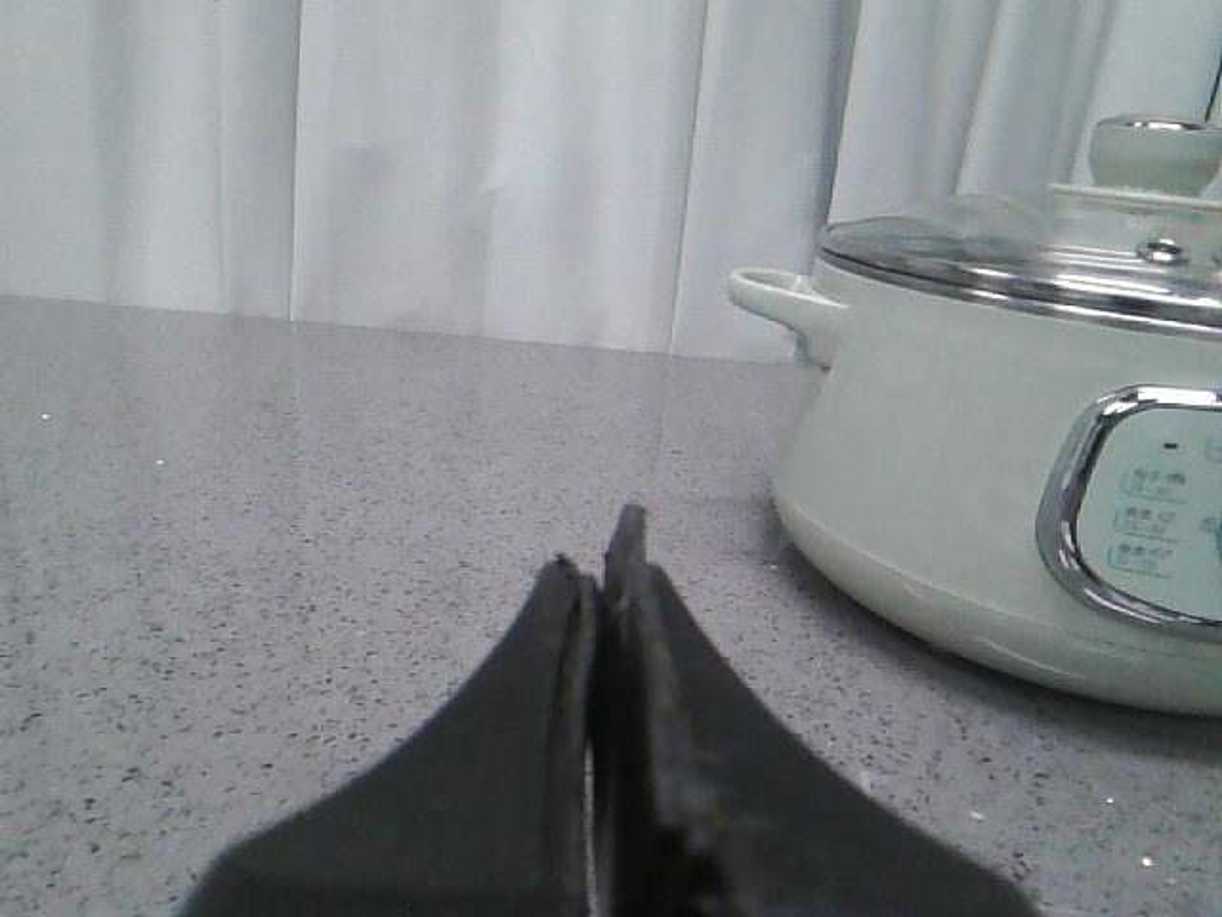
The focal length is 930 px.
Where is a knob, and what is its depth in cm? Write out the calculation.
Pixel: (1156, 151)
Edges: (1153, 192), (1156, 118)
Size in pixels = √((1156 − 1153)² + (192 − 118)²) = 74 px
True size ≈ 2.7 cm
Distance from the camera = focal length × true size / size in pixels = 930 × 2.7 / 74 = 33.9 cm
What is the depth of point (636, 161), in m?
0.74
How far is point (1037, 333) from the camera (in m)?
0.29
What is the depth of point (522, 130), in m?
0.73
